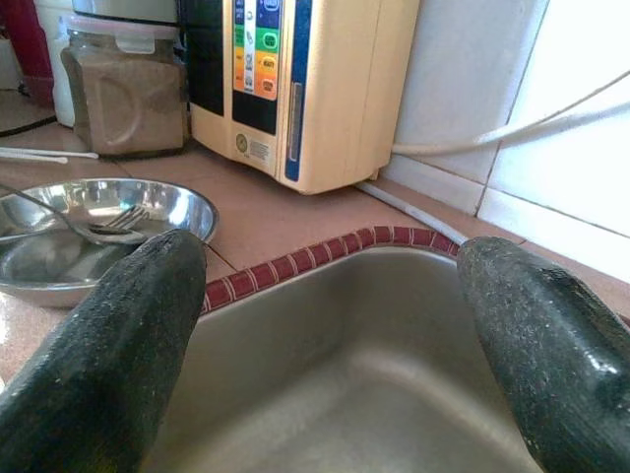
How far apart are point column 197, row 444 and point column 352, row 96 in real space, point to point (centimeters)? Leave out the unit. 32.2
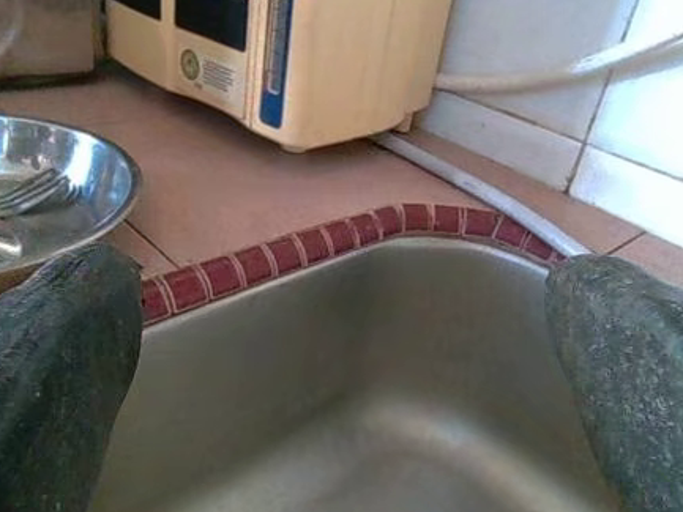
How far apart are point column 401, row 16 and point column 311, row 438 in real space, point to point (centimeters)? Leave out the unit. 26.2
